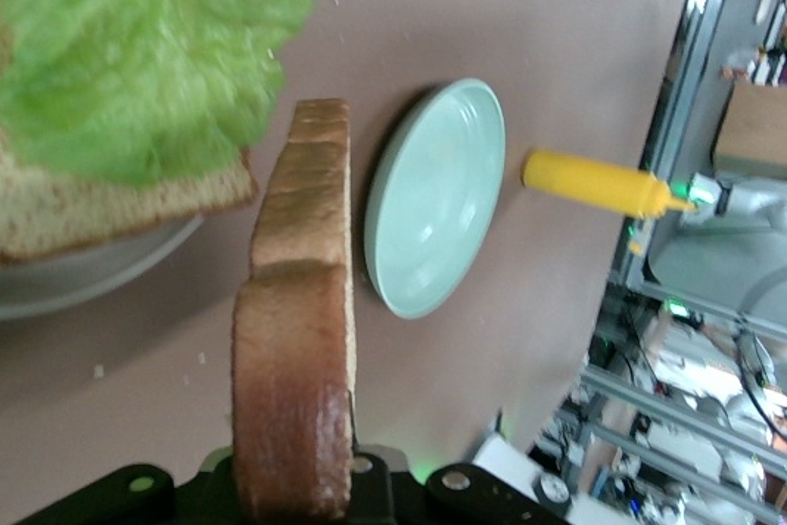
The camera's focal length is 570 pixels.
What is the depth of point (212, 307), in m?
0.33
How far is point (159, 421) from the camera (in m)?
0.32
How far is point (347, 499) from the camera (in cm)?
8.9
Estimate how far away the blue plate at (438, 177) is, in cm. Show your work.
Real size ~ 19.7 cm
Opposite edges: (394, 311), (471, 80)
Size in the image = sqrt((471 - 394)**2 + (311 - 80)**2) = 243 px
Depth = focal length * real size / size in the image = 570 * 19.7 / 243 = 46.2 cm
